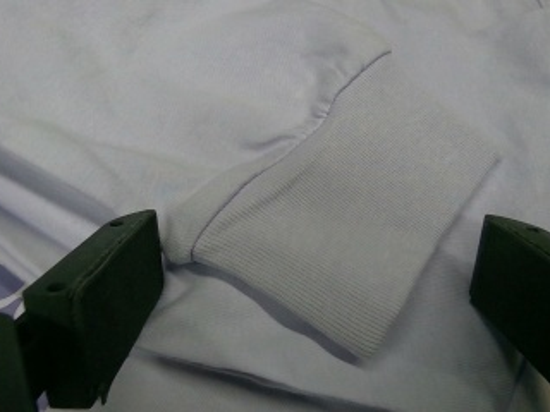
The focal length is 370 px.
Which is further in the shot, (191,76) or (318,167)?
(191,76)

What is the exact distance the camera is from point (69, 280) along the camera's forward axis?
6.1 cm

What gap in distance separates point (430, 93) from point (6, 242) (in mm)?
135

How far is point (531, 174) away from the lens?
10.3 centimetres

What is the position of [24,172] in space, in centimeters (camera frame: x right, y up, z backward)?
(-6.8, 0.9, -10.3)

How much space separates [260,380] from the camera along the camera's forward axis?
0.269 feet

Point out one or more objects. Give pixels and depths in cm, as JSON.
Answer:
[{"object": "ribbed cuff", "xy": [349, 249], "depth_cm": 9.4}]

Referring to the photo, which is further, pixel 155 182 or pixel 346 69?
pixel 346 69

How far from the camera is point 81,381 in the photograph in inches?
2.43

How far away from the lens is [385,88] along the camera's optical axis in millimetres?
125

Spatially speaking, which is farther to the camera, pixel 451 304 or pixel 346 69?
pixel 346 69

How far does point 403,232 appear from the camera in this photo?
0.10 m

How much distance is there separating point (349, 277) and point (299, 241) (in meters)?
0.01

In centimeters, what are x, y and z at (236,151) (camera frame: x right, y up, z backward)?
(-1.1, 1.6, -11.1)

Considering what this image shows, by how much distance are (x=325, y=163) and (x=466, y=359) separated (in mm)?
60

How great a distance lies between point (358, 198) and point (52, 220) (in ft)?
0.27

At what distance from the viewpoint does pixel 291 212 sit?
9.8 cm

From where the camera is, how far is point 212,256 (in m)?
0.09
